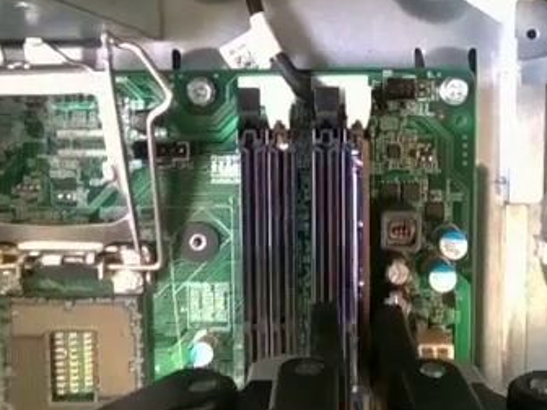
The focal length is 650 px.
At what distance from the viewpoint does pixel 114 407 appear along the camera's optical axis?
0.349 feet

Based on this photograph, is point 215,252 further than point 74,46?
Yes

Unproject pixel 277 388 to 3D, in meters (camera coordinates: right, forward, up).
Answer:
(0.001, 0.114, -0.031)

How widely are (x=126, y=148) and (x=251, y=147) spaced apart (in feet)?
0.113

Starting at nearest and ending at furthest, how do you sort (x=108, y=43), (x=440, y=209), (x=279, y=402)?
(x=279, y=402), (x=108, y=43), (x=440, y=209)

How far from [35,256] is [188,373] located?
0.286ft

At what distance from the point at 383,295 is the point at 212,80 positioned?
0.077 metres

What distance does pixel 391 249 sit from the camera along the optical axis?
179mm

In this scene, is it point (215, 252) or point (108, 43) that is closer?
point (108, 43)

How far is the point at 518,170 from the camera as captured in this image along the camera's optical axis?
0.611 ft

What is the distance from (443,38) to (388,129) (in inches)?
1.32

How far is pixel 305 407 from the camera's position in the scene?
10.4 cm

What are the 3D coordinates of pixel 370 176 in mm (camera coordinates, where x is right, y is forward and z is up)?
(27, 176, 8)

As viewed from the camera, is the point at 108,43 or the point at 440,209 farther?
the point at 440,209

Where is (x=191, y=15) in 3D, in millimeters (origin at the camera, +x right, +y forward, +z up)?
(-24, 189, 56)

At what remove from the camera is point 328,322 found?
154 millimetres

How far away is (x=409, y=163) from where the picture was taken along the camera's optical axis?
18.3 cm

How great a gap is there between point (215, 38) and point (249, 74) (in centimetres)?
1.8

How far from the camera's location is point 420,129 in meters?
0.181

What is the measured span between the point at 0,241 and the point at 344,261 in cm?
9.9

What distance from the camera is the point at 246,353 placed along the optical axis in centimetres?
18.8

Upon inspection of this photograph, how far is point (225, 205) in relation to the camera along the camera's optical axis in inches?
7.39

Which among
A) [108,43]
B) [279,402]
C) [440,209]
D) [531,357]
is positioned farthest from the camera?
[531,357]
